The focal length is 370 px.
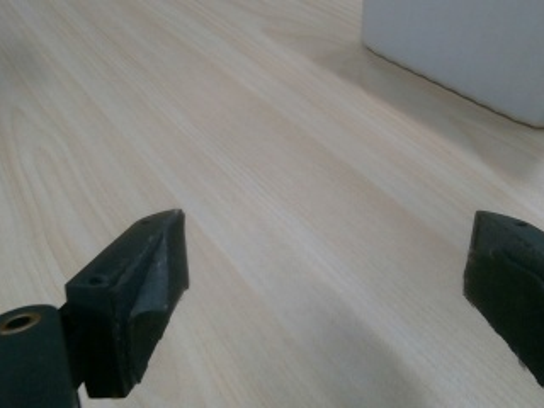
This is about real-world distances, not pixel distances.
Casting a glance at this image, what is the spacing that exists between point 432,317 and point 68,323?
13.1 cm

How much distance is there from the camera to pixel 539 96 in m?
0.182

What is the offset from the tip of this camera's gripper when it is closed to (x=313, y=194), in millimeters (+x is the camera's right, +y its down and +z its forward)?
(6, -11, 76)

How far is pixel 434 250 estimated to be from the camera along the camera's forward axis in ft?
0.535

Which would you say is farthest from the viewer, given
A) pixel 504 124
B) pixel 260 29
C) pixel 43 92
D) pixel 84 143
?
pixel 260 29

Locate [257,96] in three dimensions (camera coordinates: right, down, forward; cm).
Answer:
(-0.9, -6.9, 23.5)

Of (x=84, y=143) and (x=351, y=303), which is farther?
(x=84, y=143)

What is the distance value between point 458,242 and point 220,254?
110mm

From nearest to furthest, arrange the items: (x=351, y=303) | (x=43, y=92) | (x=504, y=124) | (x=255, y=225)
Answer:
(x=351, y=303) → (x=255, y=225) → (x=504, y=124) → (x=43, y=92)

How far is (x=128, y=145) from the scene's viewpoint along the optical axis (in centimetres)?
22.0

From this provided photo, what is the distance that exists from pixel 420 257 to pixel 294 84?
5.41 inches

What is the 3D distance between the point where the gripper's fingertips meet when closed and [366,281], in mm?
60

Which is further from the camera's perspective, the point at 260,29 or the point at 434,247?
the point at 260,29

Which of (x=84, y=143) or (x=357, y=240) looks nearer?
(x=357, y=240)

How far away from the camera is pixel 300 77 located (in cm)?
24.2

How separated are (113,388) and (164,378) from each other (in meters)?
0.083

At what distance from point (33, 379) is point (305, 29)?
276 mm

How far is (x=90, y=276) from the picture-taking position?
6.8cm

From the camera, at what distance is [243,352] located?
0.147 meters

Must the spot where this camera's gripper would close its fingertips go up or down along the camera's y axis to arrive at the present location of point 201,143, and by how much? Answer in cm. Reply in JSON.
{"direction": "up", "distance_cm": 4.1}

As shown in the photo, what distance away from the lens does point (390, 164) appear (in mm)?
194

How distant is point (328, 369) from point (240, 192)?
9.5cm

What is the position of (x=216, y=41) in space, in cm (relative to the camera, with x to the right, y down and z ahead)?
(-4.0, -12.0, 27.4)

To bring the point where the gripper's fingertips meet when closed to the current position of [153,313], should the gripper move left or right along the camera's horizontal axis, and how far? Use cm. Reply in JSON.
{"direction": "left", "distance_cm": 4.0}

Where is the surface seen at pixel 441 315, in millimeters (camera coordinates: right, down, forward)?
(69, 45, 147)

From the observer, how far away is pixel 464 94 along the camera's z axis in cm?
21.3

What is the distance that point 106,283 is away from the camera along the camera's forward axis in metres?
0.066
